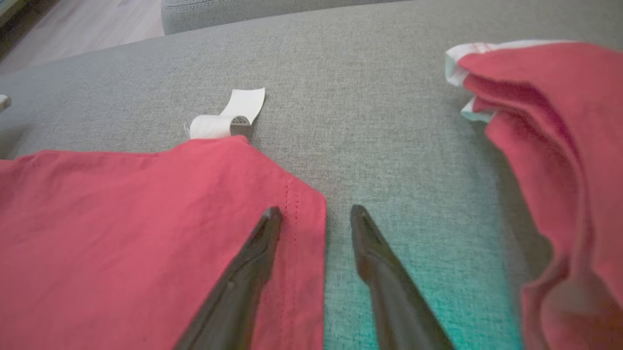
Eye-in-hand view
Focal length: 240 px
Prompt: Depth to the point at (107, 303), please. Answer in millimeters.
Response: approx. 105 mm

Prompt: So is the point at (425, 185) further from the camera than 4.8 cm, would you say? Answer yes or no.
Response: yes

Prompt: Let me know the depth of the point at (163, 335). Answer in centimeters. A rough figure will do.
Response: approx. 9 cm

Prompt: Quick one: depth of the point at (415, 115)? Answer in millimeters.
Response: approx. 129 mm

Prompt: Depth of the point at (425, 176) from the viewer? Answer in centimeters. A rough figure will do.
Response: approx. 11 cm

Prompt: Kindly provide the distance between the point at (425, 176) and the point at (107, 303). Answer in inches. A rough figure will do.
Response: approx. 6 in

